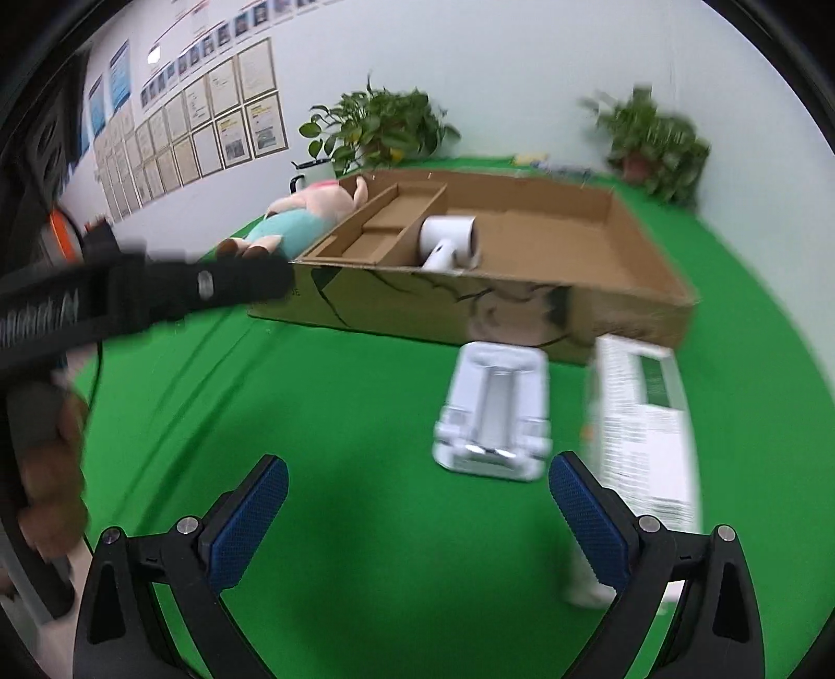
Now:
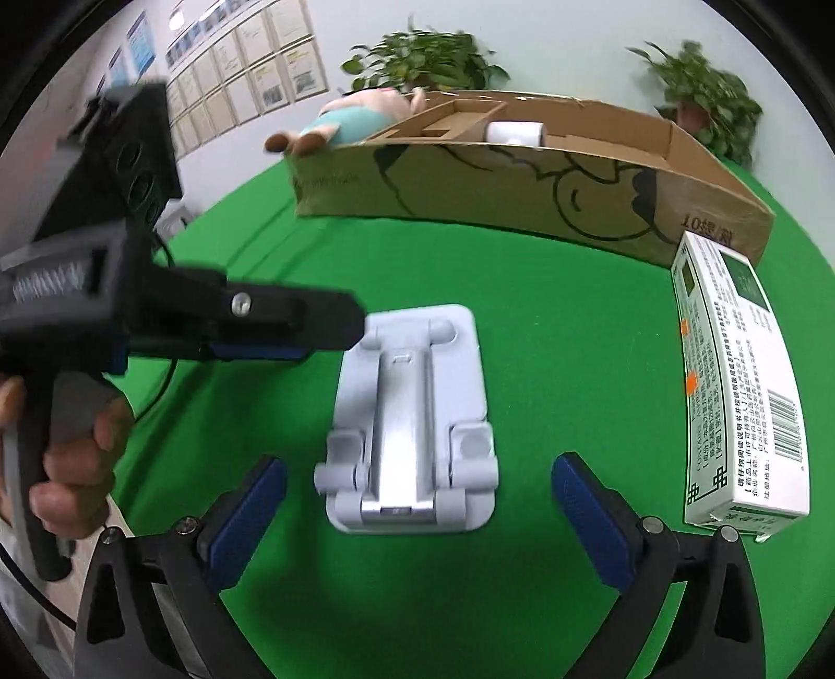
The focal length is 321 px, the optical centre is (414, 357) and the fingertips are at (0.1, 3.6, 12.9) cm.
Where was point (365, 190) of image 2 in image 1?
[305, 302]
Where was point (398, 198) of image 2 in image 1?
[335, 312]
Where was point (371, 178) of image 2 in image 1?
[310, 294]
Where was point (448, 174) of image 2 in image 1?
[377, 294]
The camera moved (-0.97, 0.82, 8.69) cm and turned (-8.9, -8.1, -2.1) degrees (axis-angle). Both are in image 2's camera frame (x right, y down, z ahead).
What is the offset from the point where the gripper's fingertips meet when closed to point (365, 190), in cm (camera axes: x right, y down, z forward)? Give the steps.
Match in image 1: (305, 302)
Lens distortion: too large to triangulate
Depth by eye ≈ 24.3 cm
Right of the camera ≈ -4.2 cm
Down from the camera ≈ -14.1 cm
From the fingertips = (right, down, depth) - fingertips = (-4.2, -14.1, 24.3) - (0.1, 3.6, 12.9) = (-4.3, -17.7, 11.4) cm
Between the fingers? no
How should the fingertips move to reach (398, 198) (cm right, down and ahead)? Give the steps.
Match in image 1: (335, 312)
Lens distortion: too large to triangulate
Depth by eye ≈ 23.7 cm
Right of the camera ≈ -1.3 cm
Down from the camera ≈ -12.8 cm
From the fingertips = (right, down, depth) - fingertips = (-1.3, -12.8, 23.7) - (0.1, 3.6, 12.9) = (-1.4, -16.4, 10.8) cm
Between the fingers? no
